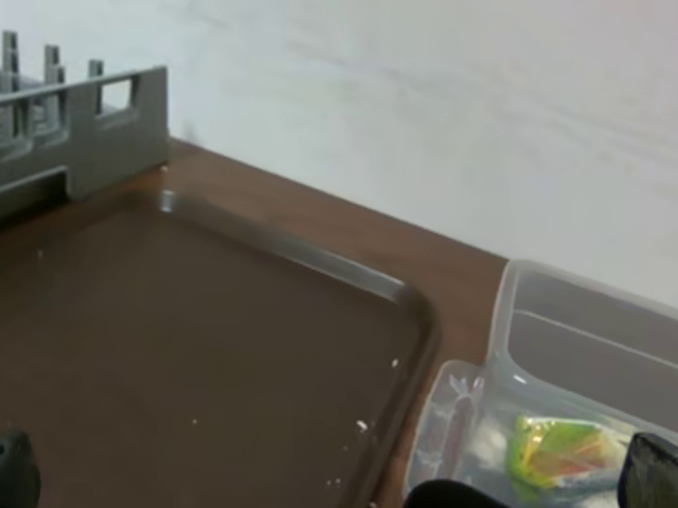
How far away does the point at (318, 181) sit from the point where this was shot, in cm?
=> Roughly 65.5 centimeters from the viewpoint.
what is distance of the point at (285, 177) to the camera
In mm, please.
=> Close to 667 millimeters.
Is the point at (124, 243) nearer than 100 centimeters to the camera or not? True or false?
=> True.
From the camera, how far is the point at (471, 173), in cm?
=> Roughly 59.6 centimeters from the viewpoint.
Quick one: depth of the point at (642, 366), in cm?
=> The camera is 36.4 centimeters from the point at (642, 366).
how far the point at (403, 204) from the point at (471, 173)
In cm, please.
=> Roughly 7.8 centimeters in a straight line.
